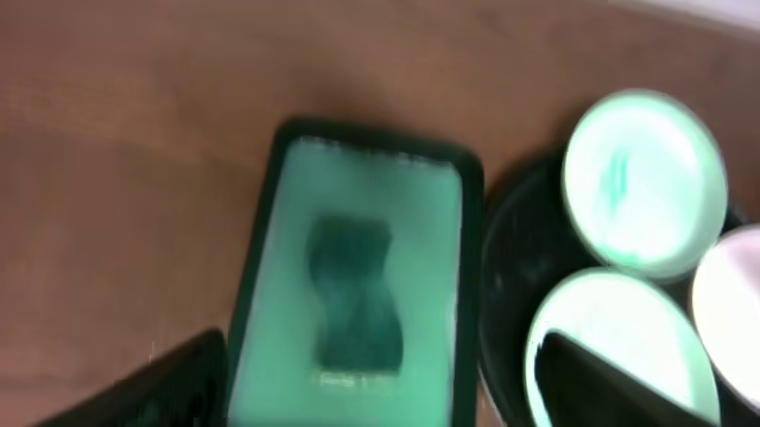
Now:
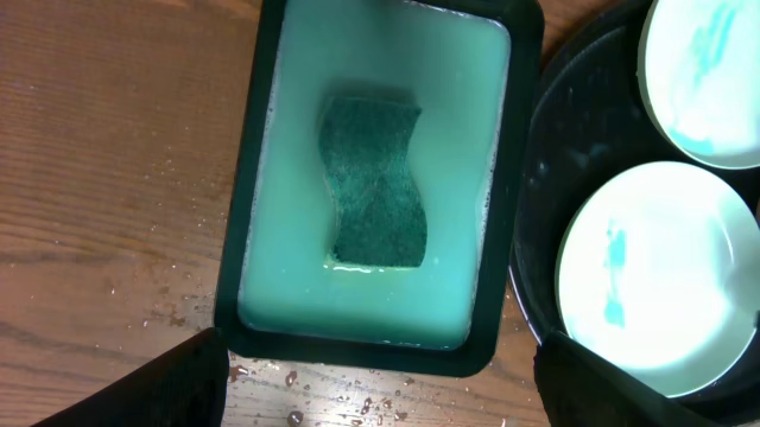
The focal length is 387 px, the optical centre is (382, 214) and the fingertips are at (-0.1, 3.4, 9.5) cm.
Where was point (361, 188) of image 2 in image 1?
[344, 303]
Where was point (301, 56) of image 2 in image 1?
[295, 196]
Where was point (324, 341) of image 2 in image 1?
out of view
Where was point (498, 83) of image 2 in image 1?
[455, 213]
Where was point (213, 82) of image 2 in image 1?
[220, 220]
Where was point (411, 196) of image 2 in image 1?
[388, 310]
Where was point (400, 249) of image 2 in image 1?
[381, 360]
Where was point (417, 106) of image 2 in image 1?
[390, 232]
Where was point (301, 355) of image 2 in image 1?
out of view
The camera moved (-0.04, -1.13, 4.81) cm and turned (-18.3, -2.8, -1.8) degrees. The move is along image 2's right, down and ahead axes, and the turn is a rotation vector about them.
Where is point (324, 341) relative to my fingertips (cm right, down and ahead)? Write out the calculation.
Match in image 1: out of view, so can't triangulate
Estimated depth: about 27.7 cm
Right of the camera = (x - centre x) * depth / focal length = (324 - 382) * 27.7 / 387 = -4.2 cm
Down from the camera = (y - centre y) * depth / focal length = (341 - 214) * 27.7 / 387 = 9.1 cm
From the fingertips = (right, down, depth) - fingertips = (-4.2, 9.1, 27.7) - (-0.1, 3.4, 9.5) = (-4.1, 5.7, 18.2) cm
If I closed now, would that point be between the fingertips? no
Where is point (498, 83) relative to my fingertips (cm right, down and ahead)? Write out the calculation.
Match in image 1: (455, 213)
Lens distortion: small
With the camera's turn undone = (455, 213) rotated by (18.3, 2.8, 1.8) degrees = (481, 87)
Parallax in x = 481 - 498 = -17 px
Pixels from centre = 481 - 382 = 99 px
Depth = (focal length * move right - pixels from centre * move ahead) / parallax = (387 * (-0.04) - 99 * 4.81) / (-17) = (-15.48 - 476.19) / (-17) = -491.67 / (-17) = 28.9 cm
Right of the camera = (x - centre x) * depth / focal length = (498 - 382) * 28.9 / 387 = 8.7 cm
Down from the camera = (y - centre y) * depth / focal length = (83 - 214) * 28.9 / 387 = -9.8 cm
From the fingertips = (right, down, depth) - fingertips = (8.7, -9.8, 28.9) - (-0.1, 3.4, 9.5) = (8.8, -13.2, 19.4) cm
If I closed now, would that point be between the fingertips? no
